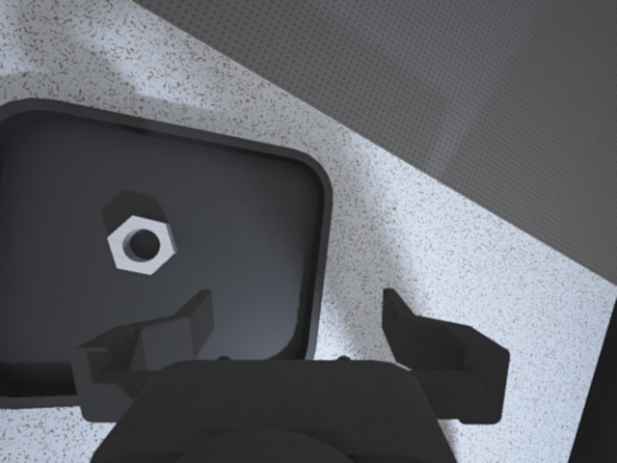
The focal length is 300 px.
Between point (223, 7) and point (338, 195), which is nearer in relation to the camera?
point (338, 195)

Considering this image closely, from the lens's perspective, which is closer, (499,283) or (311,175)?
(311,175)

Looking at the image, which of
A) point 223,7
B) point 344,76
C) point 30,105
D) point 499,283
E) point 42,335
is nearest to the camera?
point 30,105

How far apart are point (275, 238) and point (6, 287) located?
0.194 m

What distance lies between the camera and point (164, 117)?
24.2 centimetres

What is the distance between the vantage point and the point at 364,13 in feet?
3.325

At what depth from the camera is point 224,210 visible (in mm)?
254

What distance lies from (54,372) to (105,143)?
0.173 meters

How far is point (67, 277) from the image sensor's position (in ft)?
0.727

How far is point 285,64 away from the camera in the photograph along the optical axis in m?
0.937

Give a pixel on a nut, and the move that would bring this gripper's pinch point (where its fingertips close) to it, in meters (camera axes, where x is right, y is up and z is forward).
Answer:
[127, 255], offset (-0.126, 0.020, 0.076)

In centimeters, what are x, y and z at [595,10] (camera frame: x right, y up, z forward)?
(128.5, 99.2, 135.0)

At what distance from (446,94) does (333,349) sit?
114.8 cm

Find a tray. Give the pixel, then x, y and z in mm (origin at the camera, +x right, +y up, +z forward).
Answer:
(174, 177), at (-107, 43, 242)

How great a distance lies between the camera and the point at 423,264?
0.318 metres

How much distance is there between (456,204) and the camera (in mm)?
329

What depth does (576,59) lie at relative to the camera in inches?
51.99

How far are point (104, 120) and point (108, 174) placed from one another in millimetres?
40

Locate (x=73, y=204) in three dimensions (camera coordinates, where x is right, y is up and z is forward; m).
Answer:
(-0.173, 0.020, 0.222)
